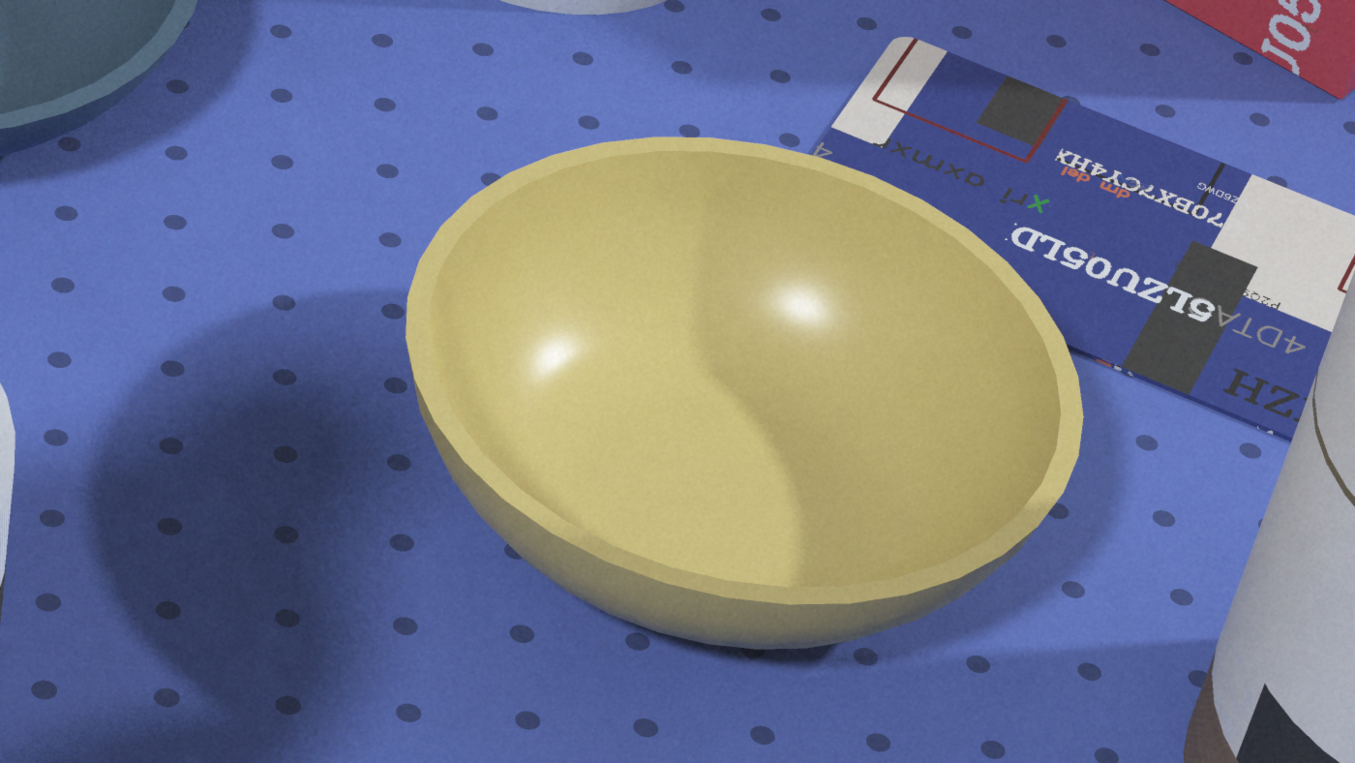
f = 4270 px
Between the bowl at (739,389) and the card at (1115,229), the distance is 7.6 centimeters.
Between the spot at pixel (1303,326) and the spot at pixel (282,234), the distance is 14.9 centimeters.
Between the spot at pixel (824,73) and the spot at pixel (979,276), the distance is 8.0 centimeters.
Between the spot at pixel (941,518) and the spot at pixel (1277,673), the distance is 6.2 centimeters.
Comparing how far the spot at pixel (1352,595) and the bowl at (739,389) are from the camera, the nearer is the spot at pixel (1352,595).
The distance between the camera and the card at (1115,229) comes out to 63.2 centimeters.
